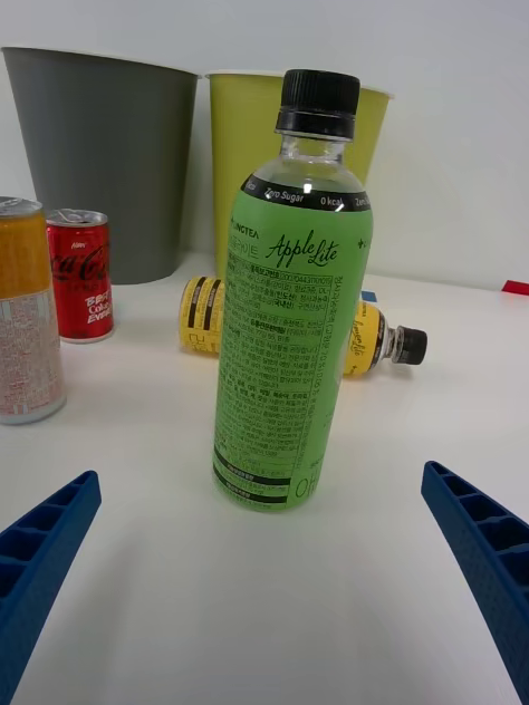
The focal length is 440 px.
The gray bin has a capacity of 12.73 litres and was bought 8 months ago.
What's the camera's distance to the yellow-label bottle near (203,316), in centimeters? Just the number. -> 35.6
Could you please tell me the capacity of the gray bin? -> 12.73 litres
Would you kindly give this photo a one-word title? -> Drinks
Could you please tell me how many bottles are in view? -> Two bottles
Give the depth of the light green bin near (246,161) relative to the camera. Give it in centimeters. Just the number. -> 44.9
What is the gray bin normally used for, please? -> It is normally used for collecting rubbish.
